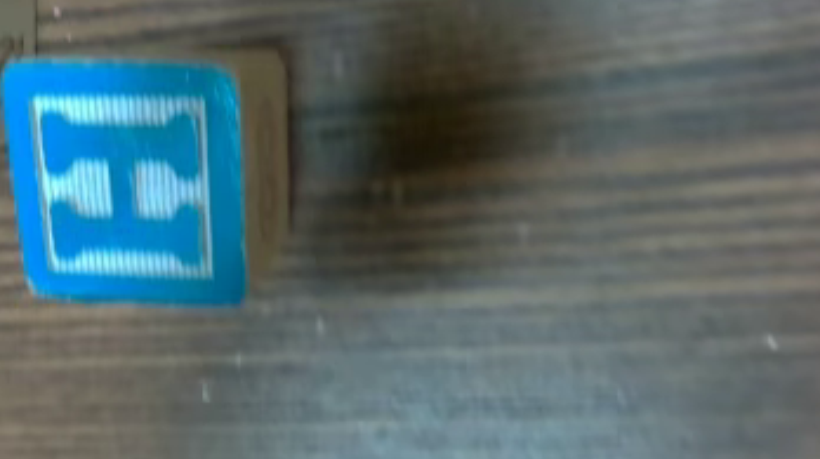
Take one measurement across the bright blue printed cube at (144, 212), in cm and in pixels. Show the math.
Actual size: about 3.0 cm
Endpoints: (144, 60), (144, 302)
Size in pixels = 302 - 60 = 242 px
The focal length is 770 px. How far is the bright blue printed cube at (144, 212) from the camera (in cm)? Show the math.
Depth = focal length * actual size / size in pixels = 770 * 3.0 / 242 = 9.5 cm
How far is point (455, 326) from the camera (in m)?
0.126
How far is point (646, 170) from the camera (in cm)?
11.4
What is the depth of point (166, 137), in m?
0.091
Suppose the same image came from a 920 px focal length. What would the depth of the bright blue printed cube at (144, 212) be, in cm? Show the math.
Depth = focal length * actual size / size in pixels = 920 * 3.0 / 242 = 11.4 cm
